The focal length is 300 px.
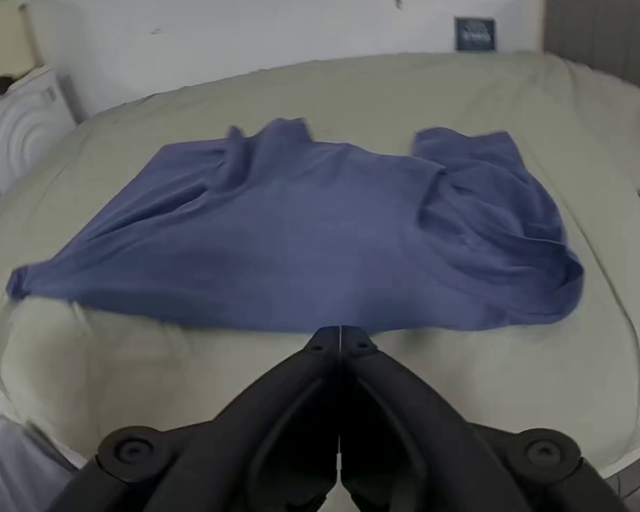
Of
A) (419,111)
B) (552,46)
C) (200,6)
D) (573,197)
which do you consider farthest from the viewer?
(200,6)

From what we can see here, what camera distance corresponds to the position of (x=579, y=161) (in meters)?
0.333

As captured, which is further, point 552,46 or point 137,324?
point 552,46

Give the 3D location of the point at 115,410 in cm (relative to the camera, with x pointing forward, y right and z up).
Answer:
(21.2, -18.5, -14.8)

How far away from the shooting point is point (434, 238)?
10.33 inches

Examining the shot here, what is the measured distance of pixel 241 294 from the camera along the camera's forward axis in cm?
27.3

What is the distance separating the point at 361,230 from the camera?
0.937 feet

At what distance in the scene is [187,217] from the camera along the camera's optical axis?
1.114 ft

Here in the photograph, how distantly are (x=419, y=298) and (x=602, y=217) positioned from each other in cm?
28.0

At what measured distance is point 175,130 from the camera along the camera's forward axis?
2.021ft

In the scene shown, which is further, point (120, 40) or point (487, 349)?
point (120, 40)

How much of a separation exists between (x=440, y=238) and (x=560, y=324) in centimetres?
14.0

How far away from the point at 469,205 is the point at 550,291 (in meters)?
0.118

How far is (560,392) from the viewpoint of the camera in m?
0.166

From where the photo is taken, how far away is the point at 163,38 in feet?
2.993

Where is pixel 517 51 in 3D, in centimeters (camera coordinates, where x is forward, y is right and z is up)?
(83.8, 80.9, 80.5)

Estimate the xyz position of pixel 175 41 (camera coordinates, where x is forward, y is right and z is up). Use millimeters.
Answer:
(925, -626, 851)

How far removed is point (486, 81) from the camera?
605mm

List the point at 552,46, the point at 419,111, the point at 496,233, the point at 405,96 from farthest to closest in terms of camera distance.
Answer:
the point at 552,46
the point at 405,96
the point at 419,111
the point at 496,233

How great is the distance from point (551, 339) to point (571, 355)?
0.024m

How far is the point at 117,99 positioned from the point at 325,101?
3.965 ft

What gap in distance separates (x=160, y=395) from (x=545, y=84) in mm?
998

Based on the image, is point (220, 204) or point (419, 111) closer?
point (220, 204)
